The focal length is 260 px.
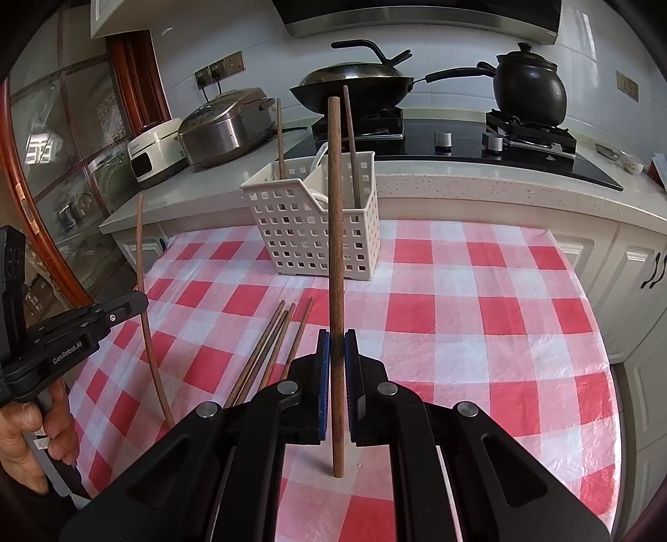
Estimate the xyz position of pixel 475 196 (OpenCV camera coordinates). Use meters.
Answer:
(0.216, -0.121, 0.341)

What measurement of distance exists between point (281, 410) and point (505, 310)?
0.948 ft

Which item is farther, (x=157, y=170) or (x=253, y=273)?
(x=157, y=170)

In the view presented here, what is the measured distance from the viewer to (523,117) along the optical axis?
0.40 meters

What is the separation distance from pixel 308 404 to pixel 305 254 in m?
0.27

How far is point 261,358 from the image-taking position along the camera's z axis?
0.886 ft

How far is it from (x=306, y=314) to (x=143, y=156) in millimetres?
919

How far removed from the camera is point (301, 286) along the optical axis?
35.3 cm

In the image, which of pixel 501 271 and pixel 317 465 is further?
pixel 501 271

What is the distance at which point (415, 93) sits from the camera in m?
0.70

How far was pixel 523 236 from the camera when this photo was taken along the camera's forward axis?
349mm

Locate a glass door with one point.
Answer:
(54,167)

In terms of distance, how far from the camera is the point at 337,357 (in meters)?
0.12

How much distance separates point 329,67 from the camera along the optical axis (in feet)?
1.45

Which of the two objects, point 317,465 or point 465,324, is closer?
point 317,465

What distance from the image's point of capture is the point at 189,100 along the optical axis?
84.2cm

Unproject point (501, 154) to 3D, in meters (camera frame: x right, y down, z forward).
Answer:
(0.316, -0.230, 0.375)

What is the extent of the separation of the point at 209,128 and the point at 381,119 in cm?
46.3
